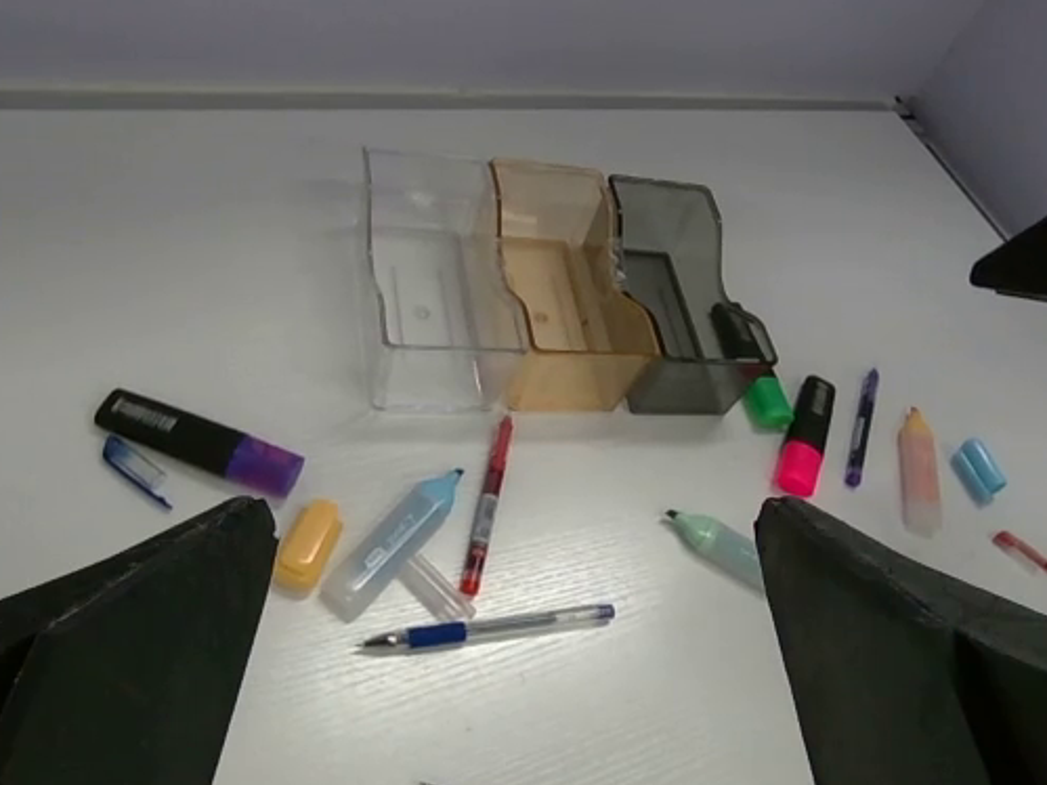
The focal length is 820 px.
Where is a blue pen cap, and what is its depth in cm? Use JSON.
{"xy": [974, 464], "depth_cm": 58.4}
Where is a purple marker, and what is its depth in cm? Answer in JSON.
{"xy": [215, 448], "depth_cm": 41.8}
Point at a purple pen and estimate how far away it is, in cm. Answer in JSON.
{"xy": [871, 378], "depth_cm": 61.5}
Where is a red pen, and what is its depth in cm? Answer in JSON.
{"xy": [481, 532], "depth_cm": 44.5}
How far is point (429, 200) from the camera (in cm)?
56.2
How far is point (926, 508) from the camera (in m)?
0.56
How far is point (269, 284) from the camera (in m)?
0.50
